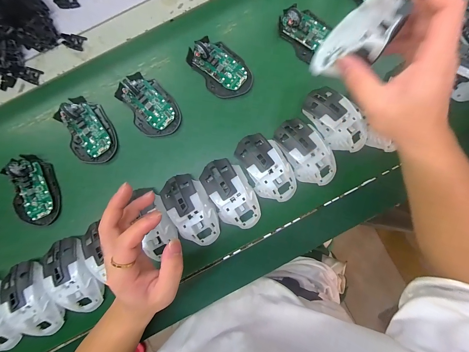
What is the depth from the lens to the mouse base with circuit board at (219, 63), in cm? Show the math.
Edge pixels: (198, 40), (241, 95)
True size across the view ≈ 11.9 cm
Size in the image = √((241 - 198)² + (95 - 40)²) = 70 px
Focal length ≈ 230 px
Depth = focal length × true size / size in the image = 230 × 11.9 / 70 = 39.1 cm
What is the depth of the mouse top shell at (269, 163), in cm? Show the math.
Edge pixels: (247, 135), (286, 201)
True size across the view ≈ 11.9 cm
Size in the image = √((286 - 247)² + (201 - 135)²) = 77 px
Depth = focal length × true size / size in the image = 230 × 11.9 / 77 = 35.5 cm
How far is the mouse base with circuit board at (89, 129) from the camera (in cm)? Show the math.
Edge pixels: (69, 98), (106, 162)
True size across the view ≈ 12.2 cm
Size in the image = √((106 - 69)² + (162 - 98)²) = 74 px
Depth = focal length × true size / size in the image = 230 × 12.2 / 74 = 37.9 cm
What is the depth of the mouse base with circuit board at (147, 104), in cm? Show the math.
Edge pixels: (128, 75), (170, 134)
True size across the view ≈ 12.0 cm
Size in the image = √((170 - 128)² + (134 - 75)²) = 72 px
Depth = focal length × true size / size in the image = 230 × 12.0 / 72 = 38.3 cm
